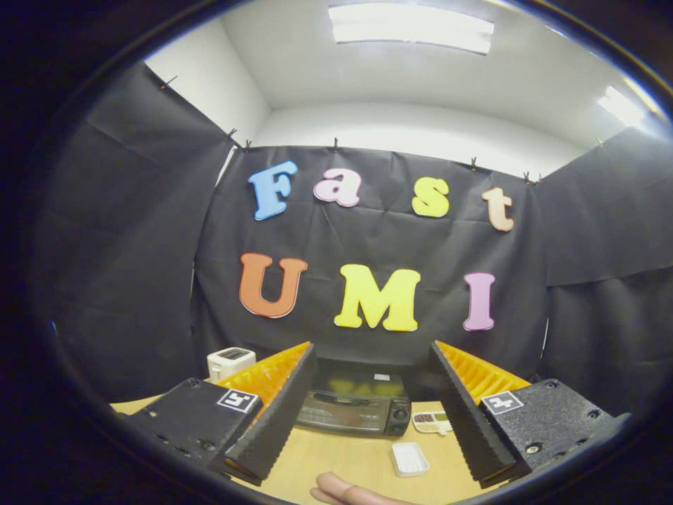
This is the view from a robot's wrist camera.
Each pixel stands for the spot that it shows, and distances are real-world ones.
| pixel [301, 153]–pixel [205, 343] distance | 1.260 m. |
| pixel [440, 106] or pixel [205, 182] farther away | Pixel [440, 106]. |
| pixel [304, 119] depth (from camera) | 1.784 m. |
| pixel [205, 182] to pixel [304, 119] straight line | 1.443 m. |
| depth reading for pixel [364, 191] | 1.057 m. |
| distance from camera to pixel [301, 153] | 1.154 m. |
